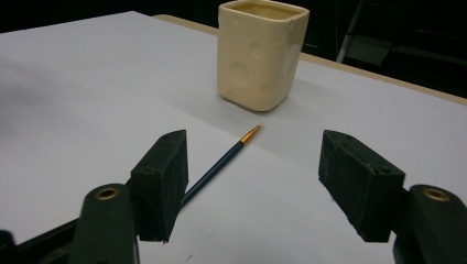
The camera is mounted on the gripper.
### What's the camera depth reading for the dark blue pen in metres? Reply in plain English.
Depth: 0.243 m.

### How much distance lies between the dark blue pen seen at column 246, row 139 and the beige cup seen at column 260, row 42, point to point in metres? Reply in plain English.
Just about 0.097 m.

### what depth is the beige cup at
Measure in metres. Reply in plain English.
It's about 0.235 m away.

